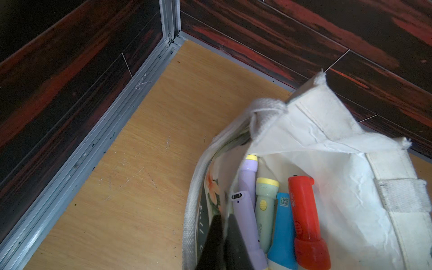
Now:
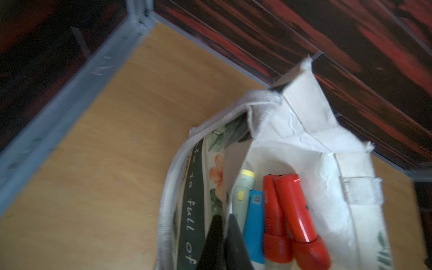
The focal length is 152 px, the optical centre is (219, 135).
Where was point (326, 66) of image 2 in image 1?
[357, 65]
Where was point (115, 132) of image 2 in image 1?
[151, 138]
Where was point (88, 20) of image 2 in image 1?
[132, 45]
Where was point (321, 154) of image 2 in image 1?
[350, 155]
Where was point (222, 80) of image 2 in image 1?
[245, 87]
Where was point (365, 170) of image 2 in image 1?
[404, 170]
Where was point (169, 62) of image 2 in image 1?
[196, 74]
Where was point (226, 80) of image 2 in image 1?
[249, 87]
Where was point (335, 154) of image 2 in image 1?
[365, 153]
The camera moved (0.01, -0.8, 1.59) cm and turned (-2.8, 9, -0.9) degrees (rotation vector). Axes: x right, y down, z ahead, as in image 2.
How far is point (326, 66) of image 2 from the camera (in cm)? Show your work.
In image 1: (357, 65)
Lens distortion: small, but non-square pixels can throw off triangulation
Depth by eye ≈ 39.1 cm
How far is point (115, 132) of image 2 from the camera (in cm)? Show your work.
In image 1: (151, 138)
Lens distortion: small
With the camera's turn undone = (151, 138) rotated by (2.8, -9, 0.9) degrees = (120, 129)
Parallax in x = 120 − 115 = 5 px, too small to triangulate
Depth by eye ≈ 29.6 cm
